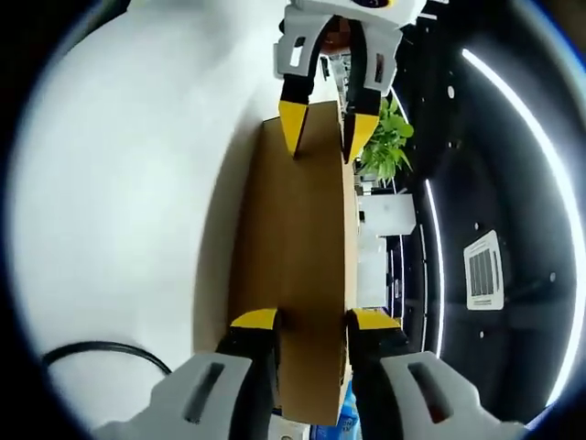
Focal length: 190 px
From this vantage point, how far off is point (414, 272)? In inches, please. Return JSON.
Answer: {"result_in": 199.5}
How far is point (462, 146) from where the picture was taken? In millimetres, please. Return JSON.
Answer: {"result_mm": 2273}
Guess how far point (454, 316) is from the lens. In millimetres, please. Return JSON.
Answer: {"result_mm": 2530}
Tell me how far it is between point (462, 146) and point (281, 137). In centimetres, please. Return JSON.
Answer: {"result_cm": 362.0}
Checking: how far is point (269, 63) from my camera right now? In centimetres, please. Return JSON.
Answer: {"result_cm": 23.6}
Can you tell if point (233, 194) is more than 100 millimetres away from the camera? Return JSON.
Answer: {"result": true}
